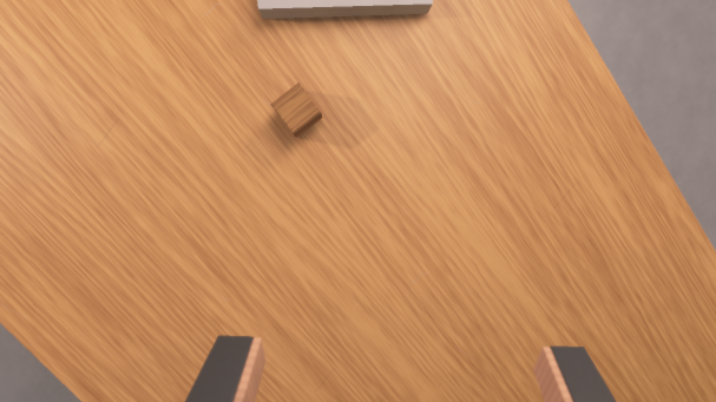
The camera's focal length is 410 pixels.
Compared with the jaws, the cube at (296, 110) is off to the left.
Only counting the approach direction, the cube at (296, 110) is forward of the fingertip plane by 216 millimeters.
